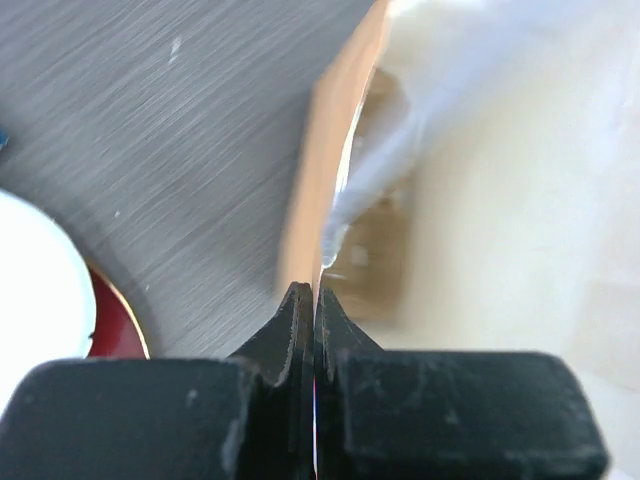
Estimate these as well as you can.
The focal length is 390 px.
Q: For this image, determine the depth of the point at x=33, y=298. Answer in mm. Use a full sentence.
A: The range from the camera to the point at x=33, y=298 is 327mm.
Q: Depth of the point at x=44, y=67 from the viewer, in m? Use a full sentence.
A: The point at x=44, y=67 appears at a camera distance of 0.345m.
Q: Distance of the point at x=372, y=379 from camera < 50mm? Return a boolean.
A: true
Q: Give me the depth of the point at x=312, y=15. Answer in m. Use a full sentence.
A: Relative to the camera, the point at x=312, y=15 sits at a depth of 0.374m.
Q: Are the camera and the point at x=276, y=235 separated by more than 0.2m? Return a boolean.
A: true
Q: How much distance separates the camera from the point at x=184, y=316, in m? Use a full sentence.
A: From where the picture was taken, the point at x=184, y=316 is about 0.369m away.
